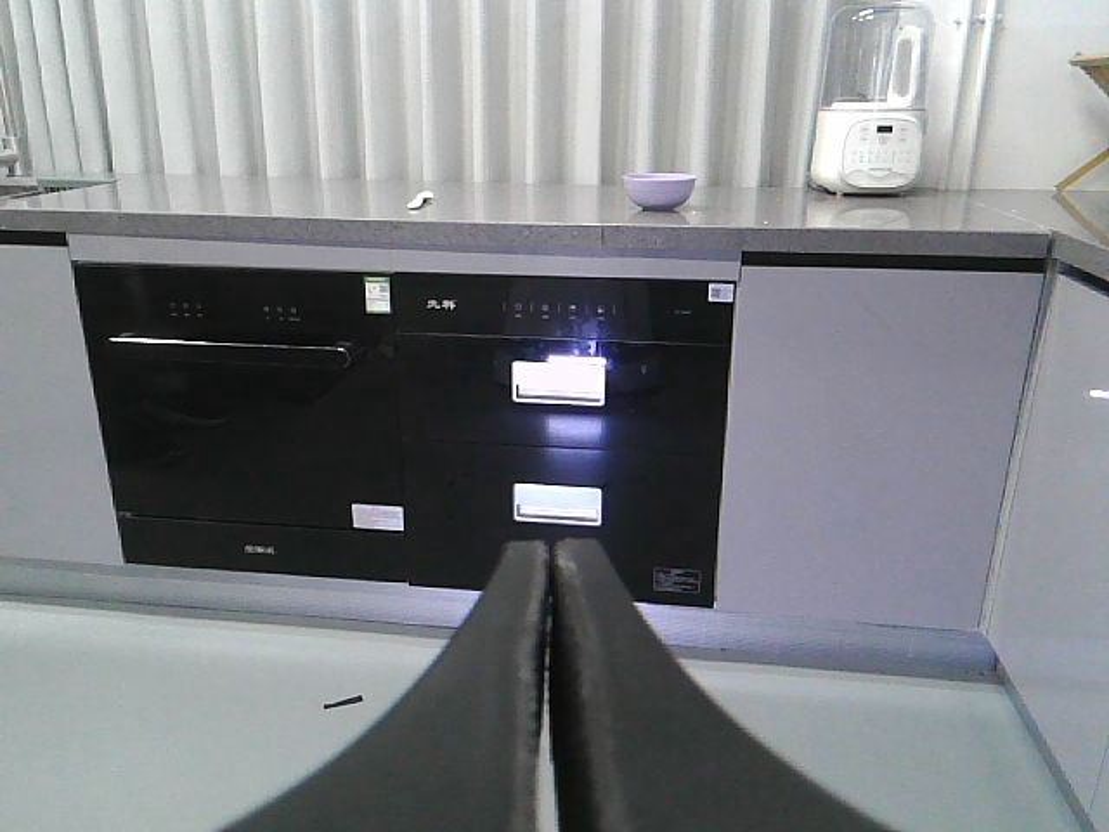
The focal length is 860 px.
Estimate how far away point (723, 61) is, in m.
1.88
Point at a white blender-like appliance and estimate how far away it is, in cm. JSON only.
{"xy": [869, 139], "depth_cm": 167.4}
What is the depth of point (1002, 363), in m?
1.37
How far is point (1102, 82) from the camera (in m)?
1.72
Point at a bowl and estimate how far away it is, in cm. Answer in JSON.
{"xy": [655, 191], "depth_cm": 149.5}
